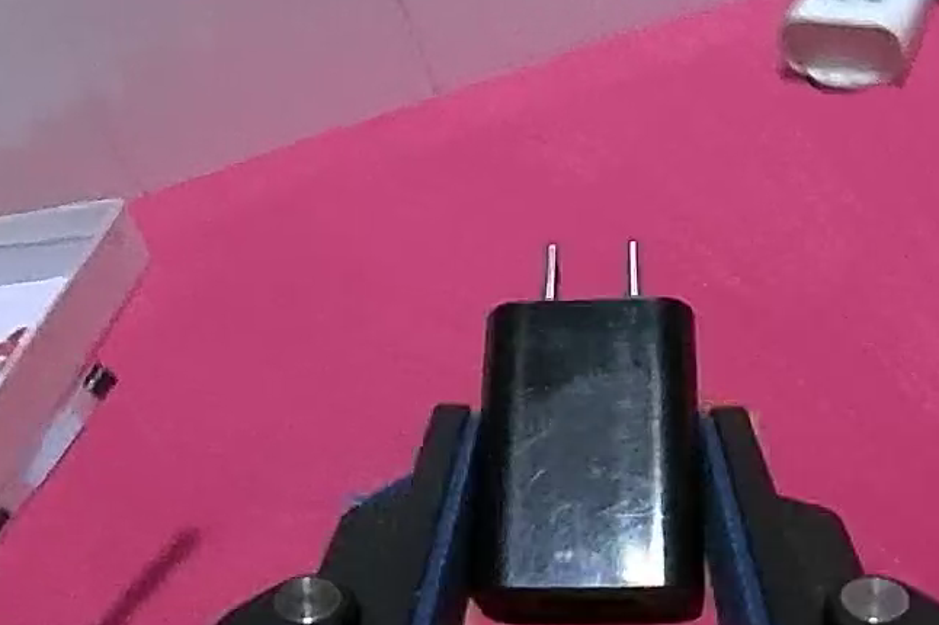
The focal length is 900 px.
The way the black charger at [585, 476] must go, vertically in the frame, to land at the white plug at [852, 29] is up.
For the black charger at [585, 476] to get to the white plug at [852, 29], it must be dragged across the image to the right.
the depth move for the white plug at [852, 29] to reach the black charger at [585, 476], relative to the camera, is closer
